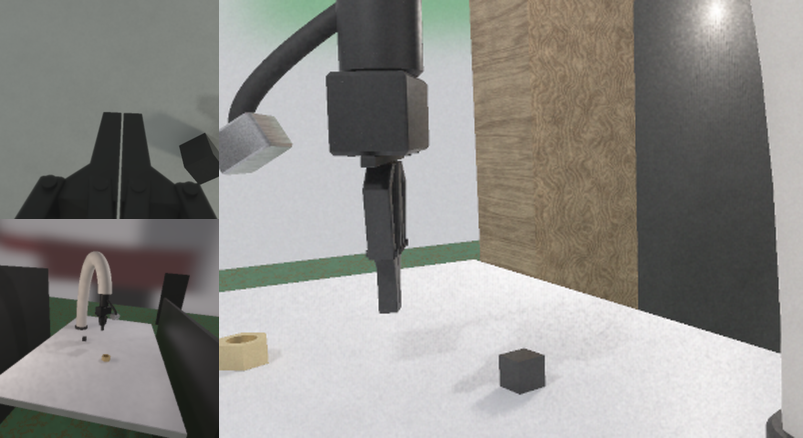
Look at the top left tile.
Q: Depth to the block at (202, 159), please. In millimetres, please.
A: 196
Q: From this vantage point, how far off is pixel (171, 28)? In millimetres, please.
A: 166
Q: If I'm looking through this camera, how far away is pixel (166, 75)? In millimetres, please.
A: 185
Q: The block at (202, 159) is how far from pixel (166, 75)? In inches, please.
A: 2.6
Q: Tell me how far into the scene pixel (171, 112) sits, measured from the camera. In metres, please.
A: 0.203
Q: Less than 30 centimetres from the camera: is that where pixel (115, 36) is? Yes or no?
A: yes
